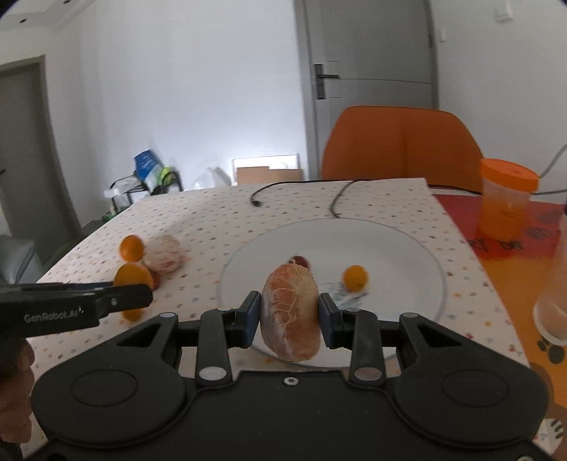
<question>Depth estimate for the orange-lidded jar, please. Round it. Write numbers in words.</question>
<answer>Twenty-six centimetres.</answer>
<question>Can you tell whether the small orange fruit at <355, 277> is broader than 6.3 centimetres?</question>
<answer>No.</answer>
